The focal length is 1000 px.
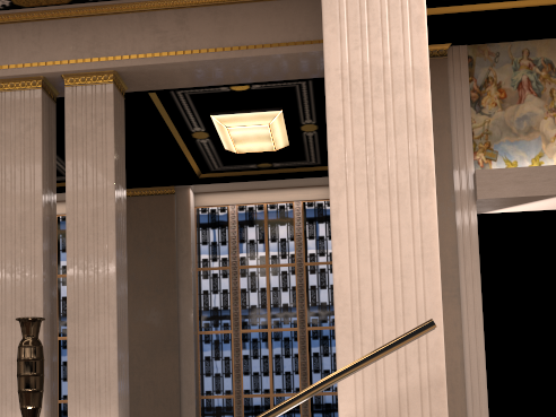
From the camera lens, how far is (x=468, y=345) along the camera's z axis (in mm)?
12897

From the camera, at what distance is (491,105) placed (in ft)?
44.5

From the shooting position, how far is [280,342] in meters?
20.4

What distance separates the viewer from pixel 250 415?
65.8 feet

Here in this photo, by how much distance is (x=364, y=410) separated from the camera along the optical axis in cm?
648

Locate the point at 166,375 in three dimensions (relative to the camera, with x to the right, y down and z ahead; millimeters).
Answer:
(-2229, 3353, 19702)

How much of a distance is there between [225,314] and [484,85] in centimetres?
875

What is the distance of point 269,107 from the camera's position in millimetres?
16374

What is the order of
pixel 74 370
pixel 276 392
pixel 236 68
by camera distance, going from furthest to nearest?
1. pixel 276 392
2. pixel 236 68
3. pixel 74 370

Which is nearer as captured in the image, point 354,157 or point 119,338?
point 354,157

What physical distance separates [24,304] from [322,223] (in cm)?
872

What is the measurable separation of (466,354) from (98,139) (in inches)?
225

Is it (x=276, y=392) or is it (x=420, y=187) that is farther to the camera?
(x=276, y=392)

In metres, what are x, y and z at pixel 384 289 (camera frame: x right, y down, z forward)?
(0.70, 0.54, 6.63)

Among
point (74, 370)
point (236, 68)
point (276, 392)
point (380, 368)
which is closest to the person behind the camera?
point (380, 368)

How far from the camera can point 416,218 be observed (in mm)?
6715

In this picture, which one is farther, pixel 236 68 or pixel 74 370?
pixel 236 68

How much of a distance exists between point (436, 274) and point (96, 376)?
7.55 meters

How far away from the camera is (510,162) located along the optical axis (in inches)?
527

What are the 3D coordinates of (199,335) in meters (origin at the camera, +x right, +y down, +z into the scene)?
(-1.63, 2.63, 20.50)

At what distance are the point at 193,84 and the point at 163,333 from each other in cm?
688

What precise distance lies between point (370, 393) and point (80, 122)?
845 cm

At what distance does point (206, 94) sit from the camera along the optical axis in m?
15.6
